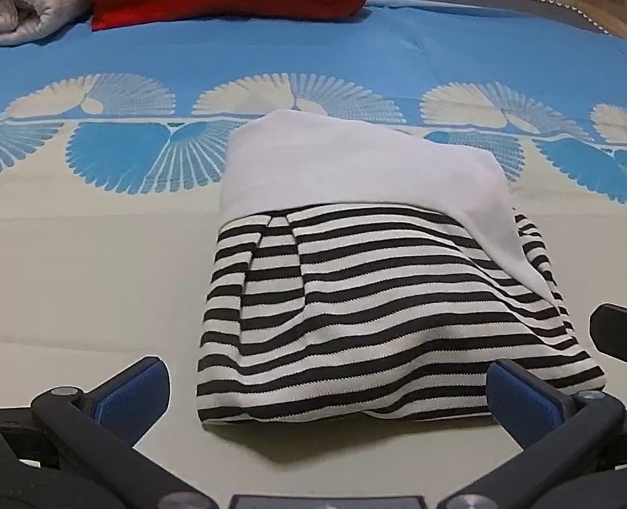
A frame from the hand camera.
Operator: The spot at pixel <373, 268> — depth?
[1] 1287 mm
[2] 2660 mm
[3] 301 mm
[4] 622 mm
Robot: [3]
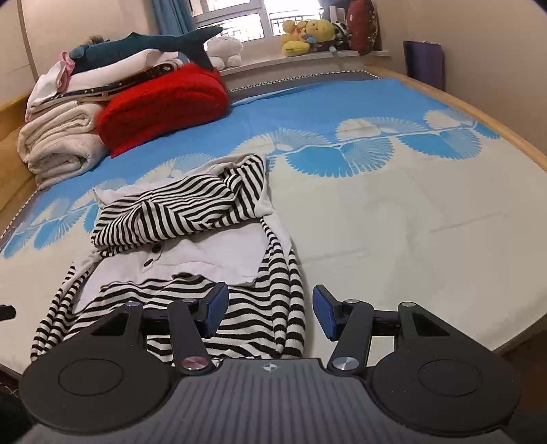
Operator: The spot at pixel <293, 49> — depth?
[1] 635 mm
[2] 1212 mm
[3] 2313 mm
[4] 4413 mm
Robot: [2]
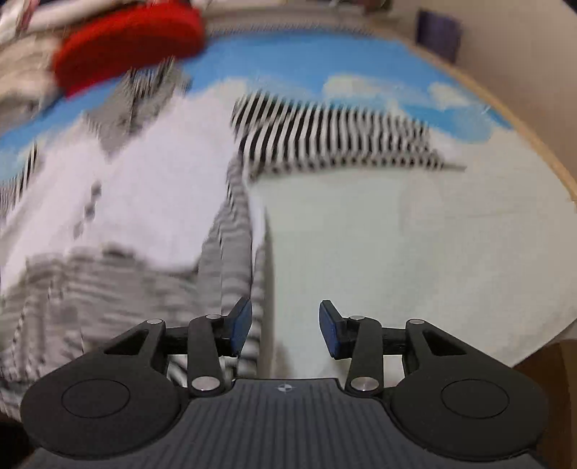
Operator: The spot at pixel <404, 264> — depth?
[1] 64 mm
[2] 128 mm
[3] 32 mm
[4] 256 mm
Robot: [4]
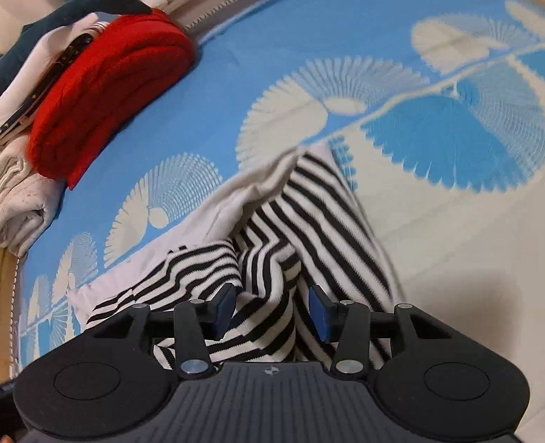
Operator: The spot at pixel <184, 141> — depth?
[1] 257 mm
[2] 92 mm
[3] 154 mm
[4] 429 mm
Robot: [4]
